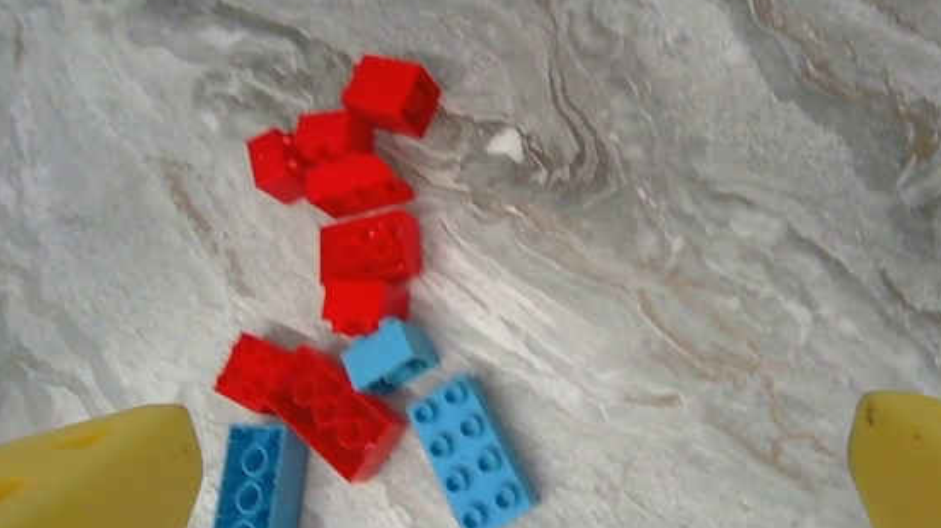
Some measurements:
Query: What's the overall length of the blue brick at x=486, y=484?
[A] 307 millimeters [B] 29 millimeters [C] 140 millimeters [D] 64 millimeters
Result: [D]
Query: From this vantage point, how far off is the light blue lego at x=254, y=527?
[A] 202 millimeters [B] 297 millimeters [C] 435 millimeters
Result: [B]
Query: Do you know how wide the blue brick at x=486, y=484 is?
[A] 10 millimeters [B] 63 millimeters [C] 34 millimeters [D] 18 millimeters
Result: [C]
